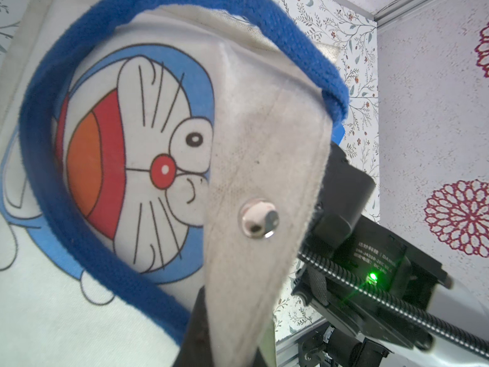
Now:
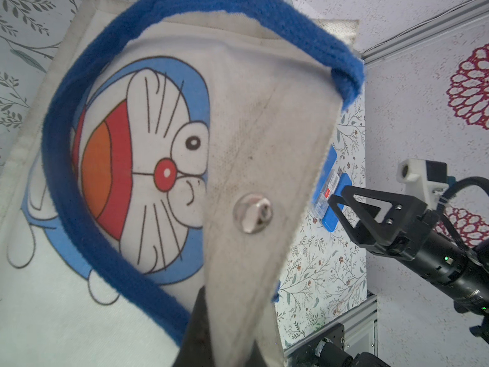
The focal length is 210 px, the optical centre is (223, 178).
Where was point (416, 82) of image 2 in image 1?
[439, 41]
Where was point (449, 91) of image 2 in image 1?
[478, 48]
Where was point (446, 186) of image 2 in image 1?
moved
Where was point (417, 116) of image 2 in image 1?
[439, 81]
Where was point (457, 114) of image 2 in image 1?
[488, 74]
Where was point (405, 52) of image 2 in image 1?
[425, 7]
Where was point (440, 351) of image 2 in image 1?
hidden
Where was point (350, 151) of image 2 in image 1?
[361, 126]
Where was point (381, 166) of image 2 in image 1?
[397, 141]
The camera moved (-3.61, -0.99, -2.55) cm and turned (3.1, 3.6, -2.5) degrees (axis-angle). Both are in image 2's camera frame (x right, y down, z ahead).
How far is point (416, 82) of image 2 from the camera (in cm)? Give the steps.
In image 1: (439, 41)
Lens distortion: small, but non-square pixels can throw off triangulation
Estimated depth: about 60.9 cm
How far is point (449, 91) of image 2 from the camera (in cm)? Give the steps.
In image 1: (478, 48)
Lens distortion: small, but non-square pixels can throw off triangulation
Estimated depth: about 55.6 cm
